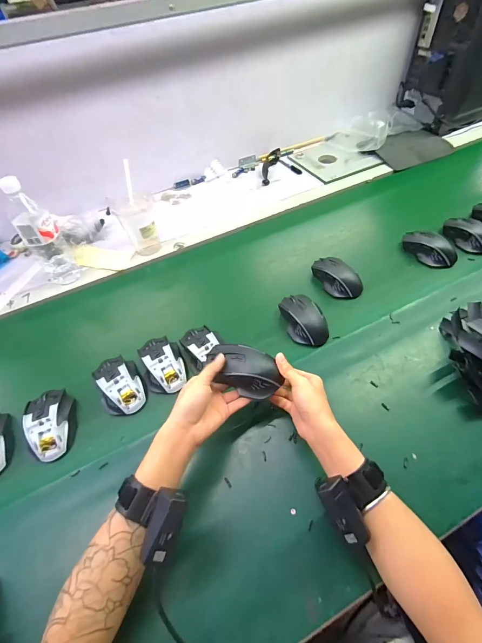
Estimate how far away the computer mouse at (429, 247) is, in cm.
69.9
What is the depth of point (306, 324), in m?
0.583
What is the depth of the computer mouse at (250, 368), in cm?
46.3
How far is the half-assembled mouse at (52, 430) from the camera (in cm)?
51.2
